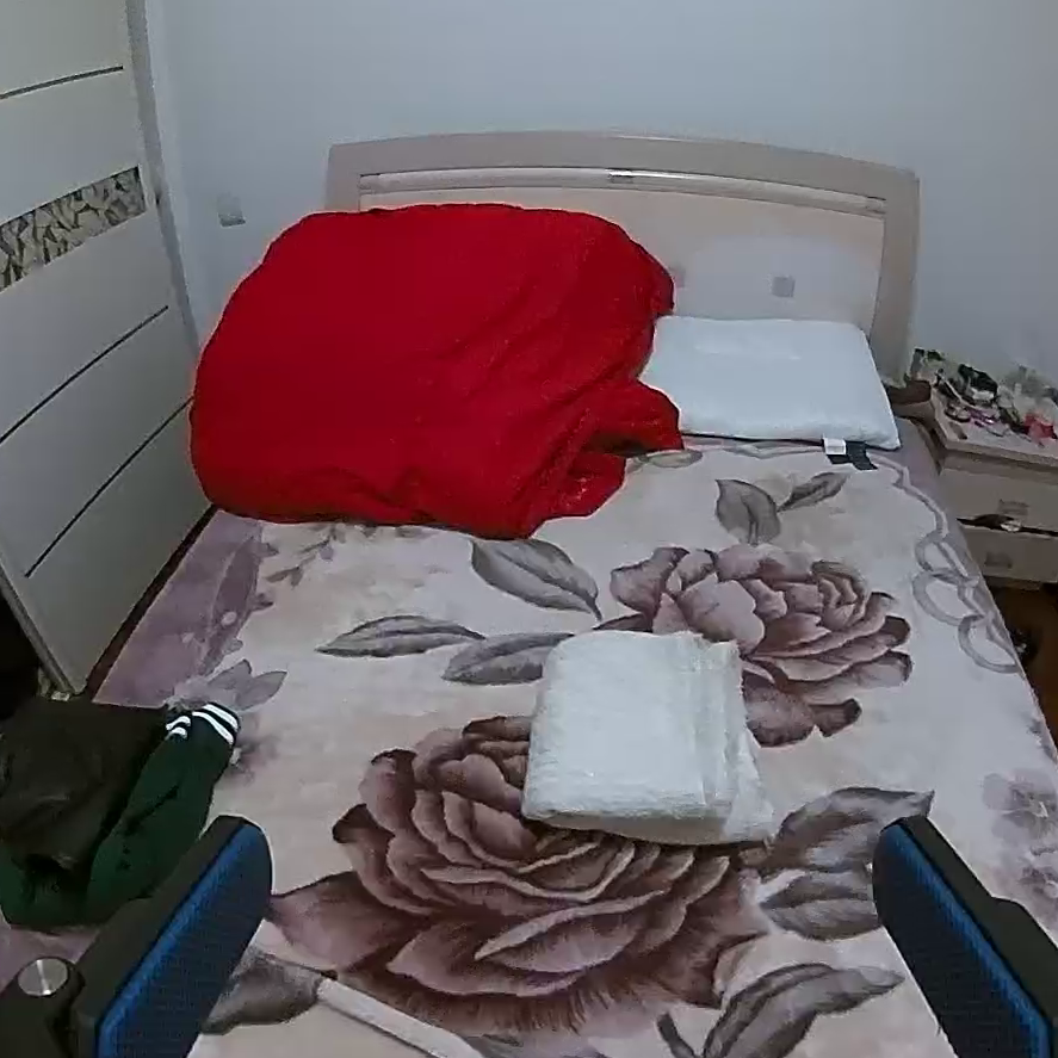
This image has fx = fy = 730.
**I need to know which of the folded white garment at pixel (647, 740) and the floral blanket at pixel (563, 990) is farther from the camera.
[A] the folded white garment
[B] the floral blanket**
[A] the folded white garment

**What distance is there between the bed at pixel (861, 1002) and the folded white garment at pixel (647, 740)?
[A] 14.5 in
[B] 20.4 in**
[A] 14.5 in

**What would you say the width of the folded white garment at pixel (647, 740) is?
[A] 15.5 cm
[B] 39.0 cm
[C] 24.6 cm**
[C] 24.6 cm

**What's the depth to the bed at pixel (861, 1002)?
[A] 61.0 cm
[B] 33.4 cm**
[A] 61.0 cm

